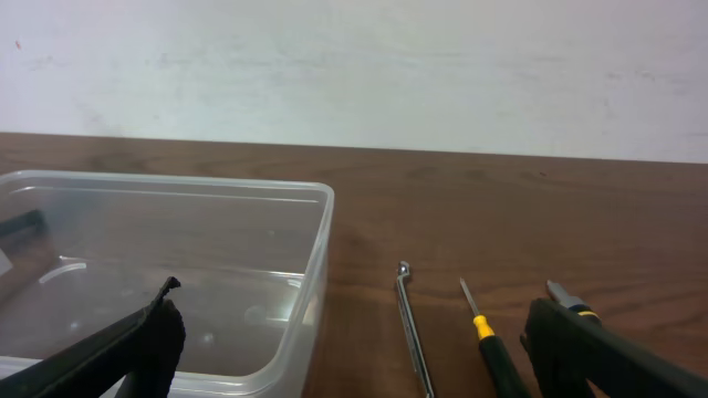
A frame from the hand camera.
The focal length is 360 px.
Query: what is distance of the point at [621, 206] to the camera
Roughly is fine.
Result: Maybe 0.46 m.
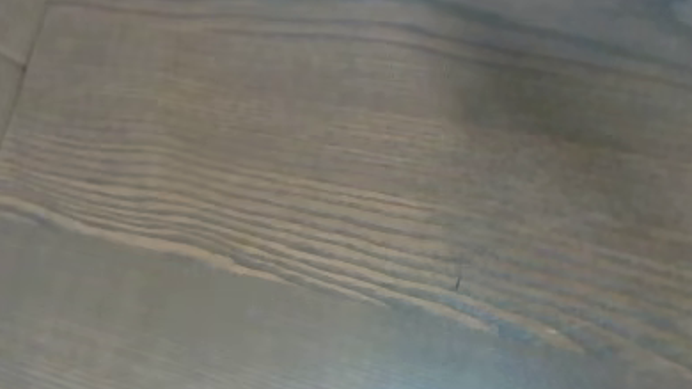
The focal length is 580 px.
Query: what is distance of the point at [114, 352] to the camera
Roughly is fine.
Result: Maybe 0.46 m.
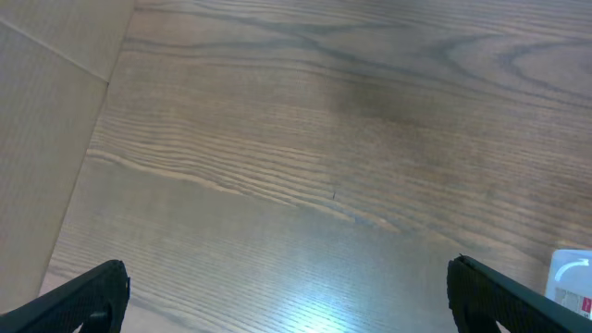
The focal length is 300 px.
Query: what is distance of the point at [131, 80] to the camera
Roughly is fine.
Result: Maybe 0.51 m.
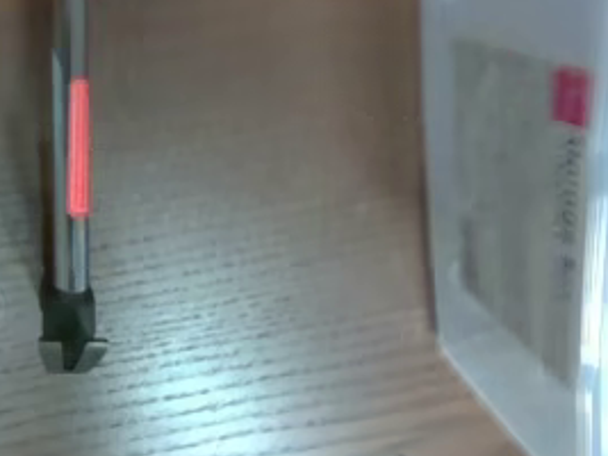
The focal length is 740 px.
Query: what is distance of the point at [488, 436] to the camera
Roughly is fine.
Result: Maybe 0.31 m.
